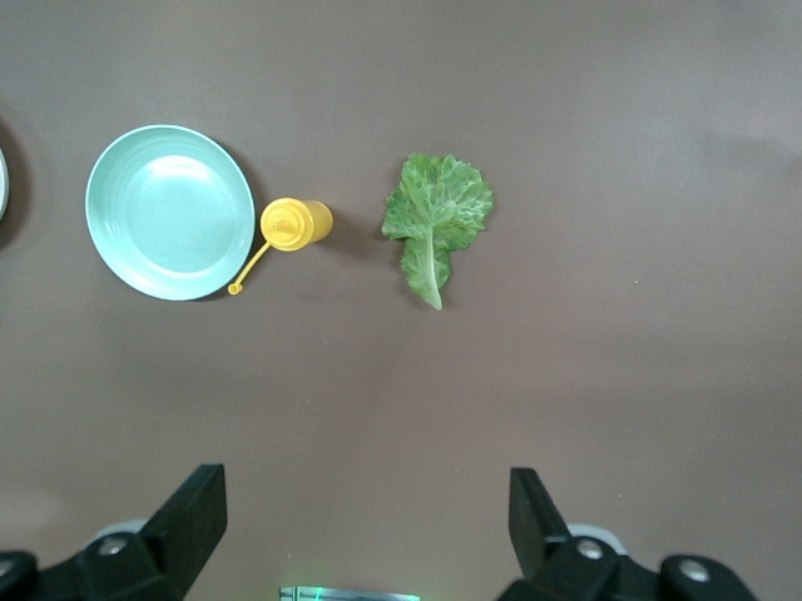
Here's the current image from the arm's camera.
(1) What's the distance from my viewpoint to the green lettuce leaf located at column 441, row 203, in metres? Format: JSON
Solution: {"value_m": 0.547}
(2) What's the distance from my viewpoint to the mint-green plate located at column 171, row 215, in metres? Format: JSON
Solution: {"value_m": 0.576}
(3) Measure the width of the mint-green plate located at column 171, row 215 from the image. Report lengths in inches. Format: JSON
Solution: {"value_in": 7.7}
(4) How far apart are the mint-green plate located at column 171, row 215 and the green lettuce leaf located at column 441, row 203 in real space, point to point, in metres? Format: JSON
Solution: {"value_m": 0.322}
